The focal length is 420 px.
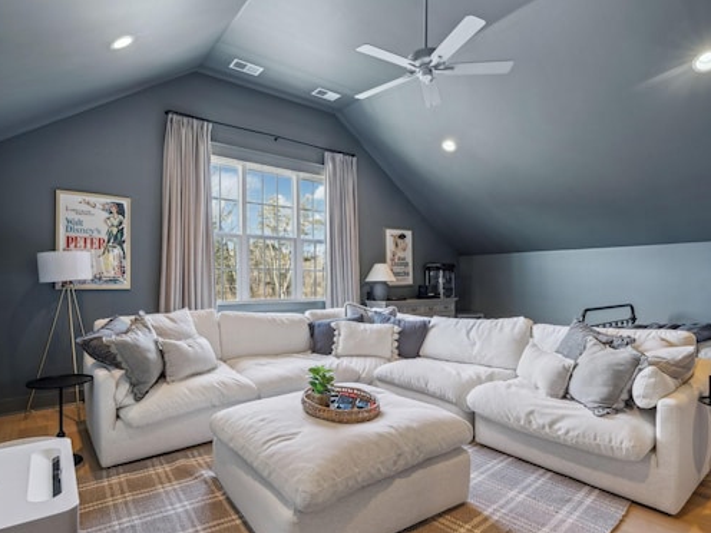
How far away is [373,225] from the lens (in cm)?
615

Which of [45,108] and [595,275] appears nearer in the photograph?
[45,108]

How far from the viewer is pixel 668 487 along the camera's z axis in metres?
2.10

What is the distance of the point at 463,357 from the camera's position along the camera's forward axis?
359 cm

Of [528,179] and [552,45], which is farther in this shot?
[528,179]

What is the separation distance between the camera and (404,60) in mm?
2799

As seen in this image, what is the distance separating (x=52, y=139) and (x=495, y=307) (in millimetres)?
6249

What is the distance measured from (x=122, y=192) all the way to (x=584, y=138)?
4639 mm

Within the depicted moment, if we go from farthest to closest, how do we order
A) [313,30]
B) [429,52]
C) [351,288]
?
[351,288] → [313,30] → [429,52]

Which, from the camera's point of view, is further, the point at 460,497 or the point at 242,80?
the point at 242,80

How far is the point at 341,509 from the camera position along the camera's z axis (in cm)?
168

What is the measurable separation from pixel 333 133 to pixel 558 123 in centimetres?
273

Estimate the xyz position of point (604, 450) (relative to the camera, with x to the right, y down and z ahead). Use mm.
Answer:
(1275, 955, 2227)

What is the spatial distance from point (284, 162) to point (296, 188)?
362 millimetres

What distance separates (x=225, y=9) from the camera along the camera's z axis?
3.28 metres

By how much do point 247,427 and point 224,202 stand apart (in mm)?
3406

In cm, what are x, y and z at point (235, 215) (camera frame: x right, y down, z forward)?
(-144, -60, 489)

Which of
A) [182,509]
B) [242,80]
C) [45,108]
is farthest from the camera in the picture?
[242,80]

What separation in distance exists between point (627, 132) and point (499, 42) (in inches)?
58.8

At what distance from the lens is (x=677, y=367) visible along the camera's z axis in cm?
235

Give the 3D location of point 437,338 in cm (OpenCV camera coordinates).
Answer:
(74, 67, 385)

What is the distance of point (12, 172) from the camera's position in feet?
11.2

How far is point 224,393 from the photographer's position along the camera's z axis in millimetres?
2823
